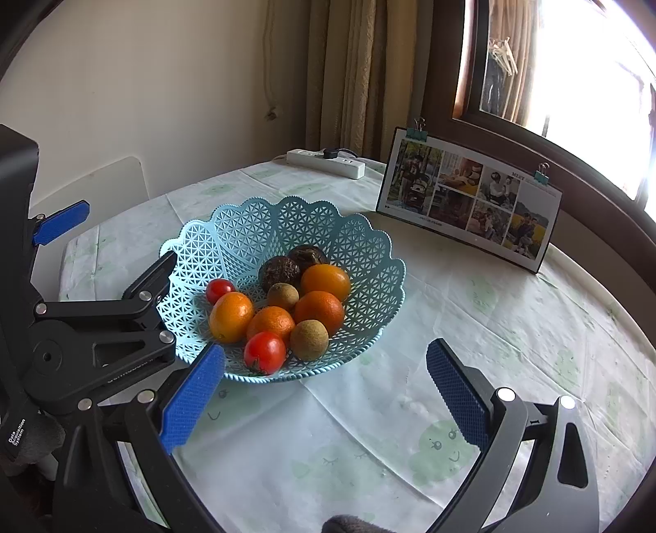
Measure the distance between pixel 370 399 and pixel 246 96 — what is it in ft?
2.883

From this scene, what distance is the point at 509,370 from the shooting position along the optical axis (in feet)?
0.607

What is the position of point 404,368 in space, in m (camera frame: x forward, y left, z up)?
(0.192, -0.065, -0.081)

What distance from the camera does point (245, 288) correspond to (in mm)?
246

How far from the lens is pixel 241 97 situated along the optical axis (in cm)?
64.8

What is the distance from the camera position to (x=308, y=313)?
0.189 meters

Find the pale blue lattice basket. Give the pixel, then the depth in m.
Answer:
[369, 287], 0.226 m

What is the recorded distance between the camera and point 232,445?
13.4cm

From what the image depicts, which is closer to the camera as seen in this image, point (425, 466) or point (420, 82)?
point (425, 466)

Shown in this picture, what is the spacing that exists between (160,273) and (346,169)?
455 millimetres

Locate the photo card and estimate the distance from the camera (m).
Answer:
(472, 197), 0.323 m

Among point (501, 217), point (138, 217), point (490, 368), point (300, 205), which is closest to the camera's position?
point (490, 368)

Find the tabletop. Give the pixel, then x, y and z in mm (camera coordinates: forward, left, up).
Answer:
[451,328], at (225, -125, -57)

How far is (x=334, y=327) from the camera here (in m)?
0.187

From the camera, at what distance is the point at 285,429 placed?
0.149m

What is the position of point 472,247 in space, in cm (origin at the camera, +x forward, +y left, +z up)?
(34.4, -22.7, 3.7)

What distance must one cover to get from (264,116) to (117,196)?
553 millimetres

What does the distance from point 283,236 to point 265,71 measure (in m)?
0.737

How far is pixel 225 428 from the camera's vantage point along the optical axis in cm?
14.3

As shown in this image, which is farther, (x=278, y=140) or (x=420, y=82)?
(x=278, y=140)
